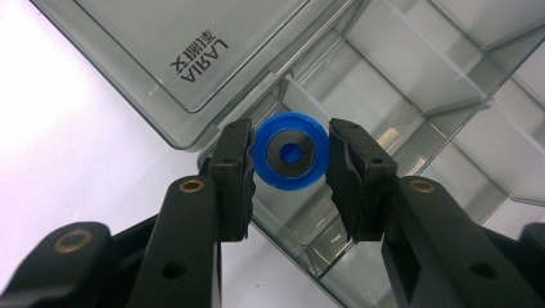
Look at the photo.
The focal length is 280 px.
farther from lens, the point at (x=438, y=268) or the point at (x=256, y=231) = The point at (x=256, y=231).
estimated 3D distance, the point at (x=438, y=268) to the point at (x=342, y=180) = 3.9cm.
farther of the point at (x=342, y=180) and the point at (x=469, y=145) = The point at (x=469, y=145).
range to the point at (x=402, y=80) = 14.1cm.
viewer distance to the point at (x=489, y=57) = 15.1cm.
